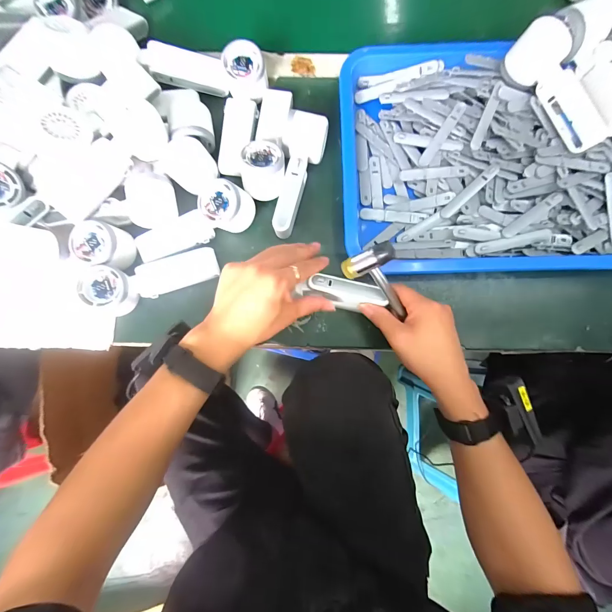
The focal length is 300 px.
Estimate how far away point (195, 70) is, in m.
0.391
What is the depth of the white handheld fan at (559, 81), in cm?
38.1
